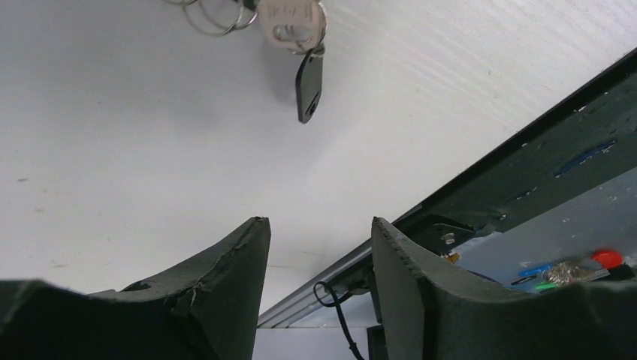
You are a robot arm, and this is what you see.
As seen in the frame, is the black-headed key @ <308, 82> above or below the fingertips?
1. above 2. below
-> 1
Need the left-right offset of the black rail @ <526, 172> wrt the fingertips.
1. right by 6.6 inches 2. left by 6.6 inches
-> 1
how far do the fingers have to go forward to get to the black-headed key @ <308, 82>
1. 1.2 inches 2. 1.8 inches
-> 2
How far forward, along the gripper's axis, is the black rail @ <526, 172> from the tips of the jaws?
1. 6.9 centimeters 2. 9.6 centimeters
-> 2
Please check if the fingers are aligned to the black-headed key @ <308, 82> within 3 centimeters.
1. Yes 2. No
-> 2
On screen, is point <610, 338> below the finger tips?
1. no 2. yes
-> 2
